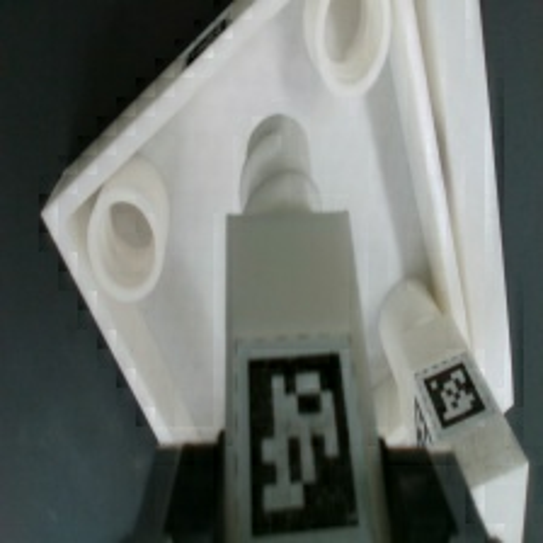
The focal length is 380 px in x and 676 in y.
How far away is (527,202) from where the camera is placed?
0.233 meters

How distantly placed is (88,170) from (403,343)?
0.165 m

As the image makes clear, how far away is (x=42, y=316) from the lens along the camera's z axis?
0.213 m

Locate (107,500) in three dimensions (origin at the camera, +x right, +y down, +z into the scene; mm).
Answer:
(-111, 87, 254)

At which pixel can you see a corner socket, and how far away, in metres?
[122,231], 0.197 metres

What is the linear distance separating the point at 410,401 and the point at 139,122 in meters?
0.153

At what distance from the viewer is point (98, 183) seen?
16.9cm

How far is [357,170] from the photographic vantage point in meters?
0.211

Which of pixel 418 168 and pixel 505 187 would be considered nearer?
pixel 418 168

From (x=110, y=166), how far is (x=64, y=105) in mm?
39

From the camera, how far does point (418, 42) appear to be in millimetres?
175

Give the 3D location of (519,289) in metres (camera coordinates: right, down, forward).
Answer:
(0.159, 0.008, 0.250)

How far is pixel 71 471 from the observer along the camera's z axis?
0.802ft

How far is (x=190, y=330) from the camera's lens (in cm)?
22.5

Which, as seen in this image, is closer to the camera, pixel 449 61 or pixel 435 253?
pixel 449 61

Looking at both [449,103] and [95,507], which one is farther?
[95,507]

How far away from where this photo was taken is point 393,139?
0.208 m

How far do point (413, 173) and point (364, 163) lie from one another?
0.027m
